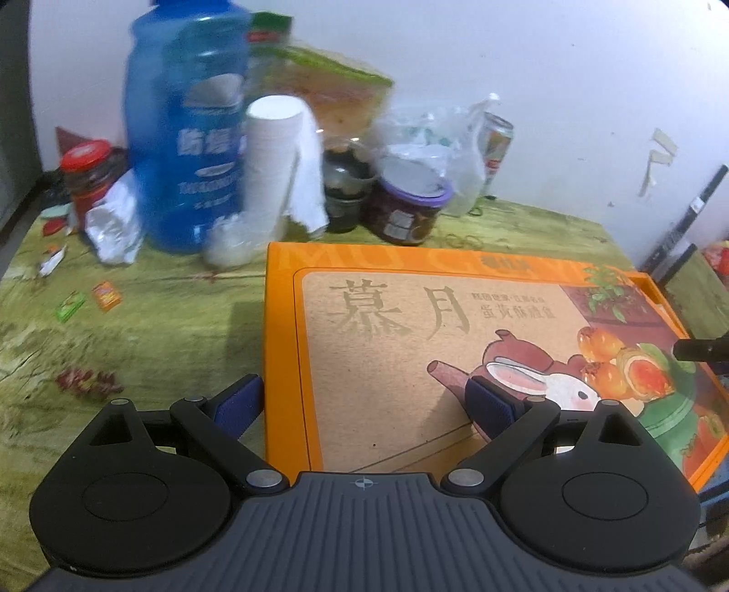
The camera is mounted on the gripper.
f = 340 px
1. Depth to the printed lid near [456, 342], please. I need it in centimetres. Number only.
18
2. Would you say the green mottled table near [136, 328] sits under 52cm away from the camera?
yes
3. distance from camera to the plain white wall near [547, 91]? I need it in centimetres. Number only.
44
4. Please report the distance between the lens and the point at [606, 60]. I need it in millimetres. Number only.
384
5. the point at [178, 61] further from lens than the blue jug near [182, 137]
no
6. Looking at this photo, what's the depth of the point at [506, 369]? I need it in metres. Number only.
0.17
